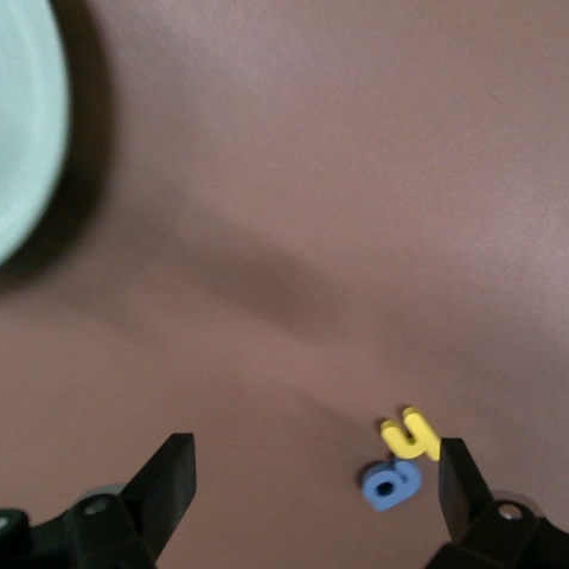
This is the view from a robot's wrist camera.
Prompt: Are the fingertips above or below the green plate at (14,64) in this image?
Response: The fingertips appear below the green plate at (14,64) in the image.

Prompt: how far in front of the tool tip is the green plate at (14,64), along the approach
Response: About 1.9 in.

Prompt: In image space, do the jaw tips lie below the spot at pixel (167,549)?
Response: No.

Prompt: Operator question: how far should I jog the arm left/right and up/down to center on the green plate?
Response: That's 5.3 in left and 6.2 in up.

